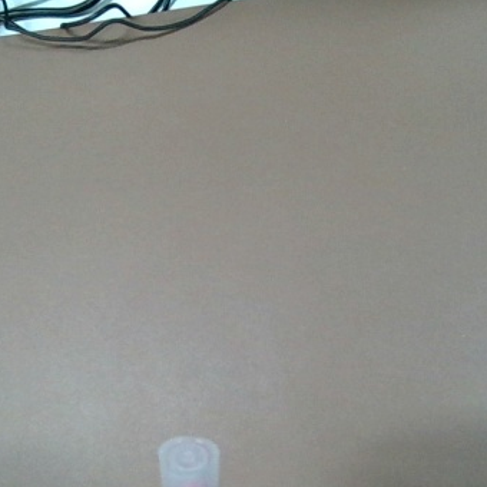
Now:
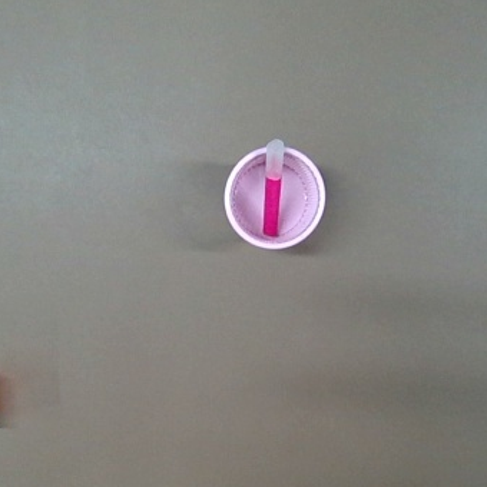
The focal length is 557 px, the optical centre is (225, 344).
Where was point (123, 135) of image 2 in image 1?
out of view
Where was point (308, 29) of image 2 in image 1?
[237, 314]
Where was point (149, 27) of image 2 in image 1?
[17, 337]
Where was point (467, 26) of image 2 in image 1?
[483, 282]
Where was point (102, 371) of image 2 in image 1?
out of view
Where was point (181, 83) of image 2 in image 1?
[61, 407]
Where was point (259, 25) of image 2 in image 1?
[166, 317]
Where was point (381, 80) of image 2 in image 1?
[361, 375]
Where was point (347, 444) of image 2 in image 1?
out of view
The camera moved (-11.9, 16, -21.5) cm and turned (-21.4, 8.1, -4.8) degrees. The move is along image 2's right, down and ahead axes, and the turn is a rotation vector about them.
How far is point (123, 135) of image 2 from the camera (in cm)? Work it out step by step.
Same point in image 1: out of view, so can't triangulate
Estimated depth ≈ 58.1 cm
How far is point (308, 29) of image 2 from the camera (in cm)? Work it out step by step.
Same point in image 1: (237, 314)
Lens distortion: small
Corrected for the turn = (237, 314) rotated by (21.4, -8.1, 4.8) degrees = (167, 87)
Parallax in x = 167 − 308 = -141 px
Pixels from centre = 167 − 225 = -58 px
Depth = (focal length × move right − pixels from centre × move ahead) / parallax = (557 × (-11.9) − (-58) × (-21.5)) / (-141) = (-6628.3 − 1247) / (-141) = -7875.3 / (-141) = 55.9 cm
